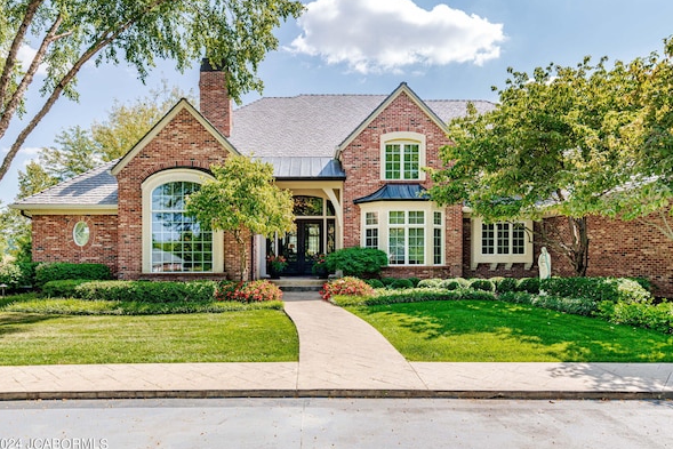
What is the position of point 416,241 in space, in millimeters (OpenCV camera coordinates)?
(2904, 618, 15488)

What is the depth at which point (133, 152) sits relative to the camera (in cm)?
1418

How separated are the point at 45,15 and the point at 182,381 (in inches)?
456

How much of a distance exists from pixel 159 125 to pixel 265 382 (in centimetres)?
1085

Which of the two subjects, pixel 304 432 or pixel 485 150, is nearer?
pixel 304 432

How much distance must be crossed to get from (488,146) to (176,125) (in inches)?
388

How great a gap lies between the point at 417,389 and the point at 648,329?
653 cm

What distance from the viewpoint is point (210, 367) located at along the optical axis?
662 centimetres

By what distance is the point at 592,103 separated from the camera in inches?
444

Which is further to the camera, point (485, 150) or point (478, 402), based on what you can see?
point (485, 150)

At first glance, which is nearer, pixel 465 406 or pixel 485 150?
pixel 465 406

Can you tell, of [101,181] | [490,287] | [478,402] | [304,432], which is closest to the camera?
[304,432]

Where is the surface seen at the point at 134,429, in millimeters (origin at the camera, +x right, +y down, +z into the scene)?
(-2183, 2209, 4701)

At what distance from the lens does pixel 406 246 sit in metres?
15.4

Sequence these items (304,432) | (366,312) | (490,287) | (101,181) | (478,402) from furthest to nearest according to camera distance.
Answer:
1. (101,181)
2. (490,287)
3. (366,312)
4. (478,402)
5. (304,432)

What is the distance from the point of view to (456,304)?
11775 mm

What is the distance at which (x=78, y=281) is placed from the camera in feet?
42.9

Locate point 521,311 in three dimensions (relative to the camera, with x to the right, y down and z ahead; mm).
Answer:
(4759, 2229, 10929)

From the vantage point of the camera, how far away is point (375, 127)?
15803 millimetres

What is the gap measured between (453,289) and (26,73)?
13.3 metres

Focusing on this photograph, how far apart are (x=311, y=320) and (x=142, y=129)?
75.9 ft

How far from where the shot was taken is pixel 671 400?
18.1 ft

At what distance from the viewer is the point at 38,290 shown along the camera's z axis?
14582 millimetres
